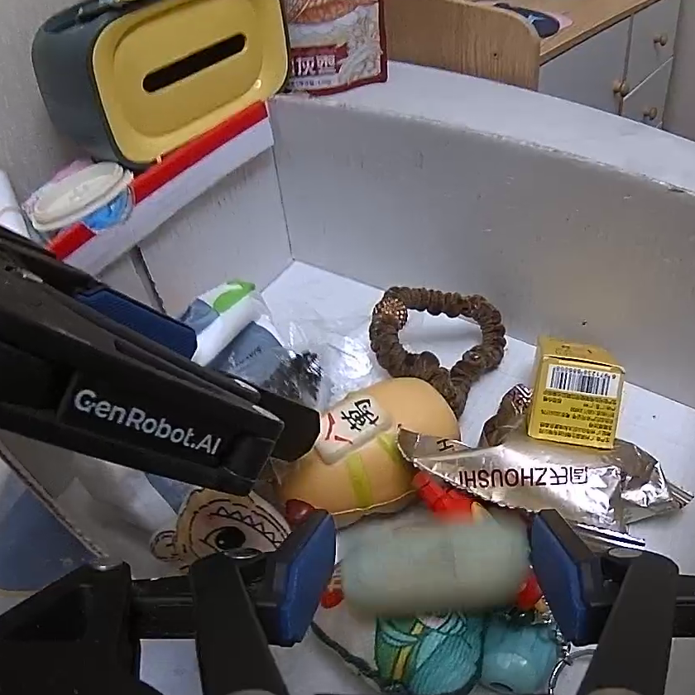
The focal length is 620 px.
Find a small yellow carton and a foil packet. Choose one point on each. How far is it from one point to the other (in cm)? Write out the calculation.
Small yellow carton: at (575, 378), depth ≈ 21.0 cm
Foil packet: at (612, 490), depth ≈ 19.8 cm
Difference in the image plane ≈ 3.9 cm
Depth difference = 21.0 - 19.8 = 1.2 cm
Straight-line distance = sqrt(difference in the image plane^2 + depth difference^2) = sqrt(3.9^2 + 1.2^2) = 4.1 cm
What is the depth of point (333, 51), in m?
0.499
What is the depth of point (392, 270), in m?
0.325
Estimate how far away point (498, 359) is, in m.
0.294
